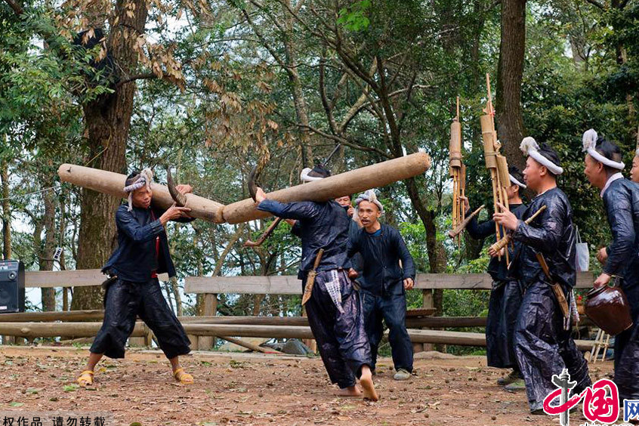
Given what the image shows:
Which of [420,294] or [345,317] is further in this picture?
[420,294]

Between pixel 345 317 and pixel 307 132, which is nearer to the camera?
pixel 345 317

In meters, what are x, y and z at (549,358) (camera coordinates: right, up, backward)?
(1.71, -1.08, -6.41)

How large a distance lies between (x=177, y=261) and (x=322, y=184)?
55.1 feet

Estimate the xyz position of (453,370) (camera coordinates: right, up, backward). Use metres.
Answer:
(1.65, -1.94, -10.58)

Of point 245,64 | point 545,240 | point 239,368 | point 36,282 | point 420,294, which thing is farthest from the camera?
point 420,294

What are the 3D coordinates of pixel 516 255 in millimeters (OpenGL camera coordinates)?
(1637, -355, -7165)

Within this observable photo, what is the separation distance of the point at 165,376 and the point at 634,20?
988cm

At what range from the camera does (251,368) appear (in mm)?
10842

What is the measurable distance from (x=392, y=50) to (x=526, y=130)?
4.04m

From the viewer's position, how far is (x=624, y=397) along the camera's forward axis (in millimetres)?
6150

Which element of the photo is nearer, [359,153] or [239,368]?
[239,368]

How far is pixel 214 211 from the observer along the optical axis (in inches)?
310

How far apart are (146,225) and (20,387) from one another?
1.99 m

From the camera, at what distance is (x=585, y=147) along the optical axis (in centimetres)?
673

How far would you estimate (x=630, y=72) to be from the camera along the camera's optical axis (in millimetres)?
14459

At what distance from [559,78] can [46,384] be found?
1095 cm

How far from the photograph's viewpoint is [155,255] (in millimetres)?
8558

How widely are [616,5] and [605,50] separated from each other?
2.08 meters

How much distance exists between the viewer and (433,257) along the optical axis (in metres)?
17.7

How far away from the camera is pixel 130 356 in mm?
11571

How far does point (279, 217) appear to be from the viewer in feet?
24.9

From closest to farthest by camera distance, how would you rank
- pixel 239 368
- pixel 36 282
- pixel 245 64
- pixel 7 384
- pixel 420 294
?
1. pixel 7 384
2. pixel 239 368
3. pixel 36 282
4. pixel 245 64
5. pixel 420 294
